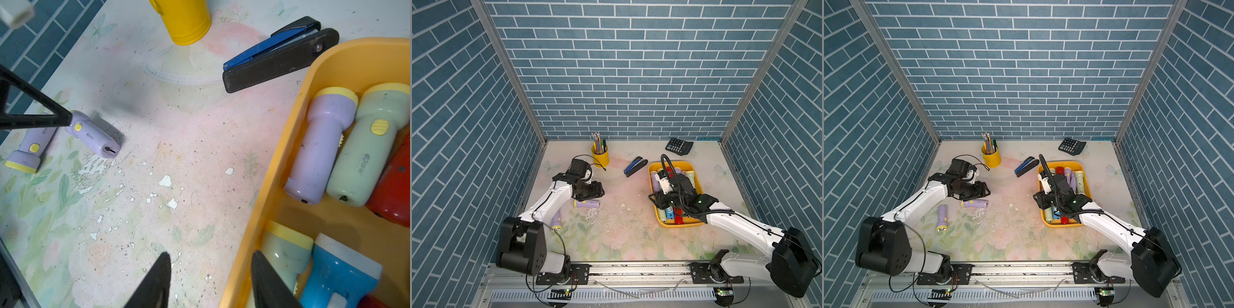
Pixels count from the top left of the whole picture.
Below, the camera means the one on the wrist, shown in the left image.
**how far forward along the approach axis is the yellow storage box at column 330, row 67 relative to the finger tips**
14.5 cm

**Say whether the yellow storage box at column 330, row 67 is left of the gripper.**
nope

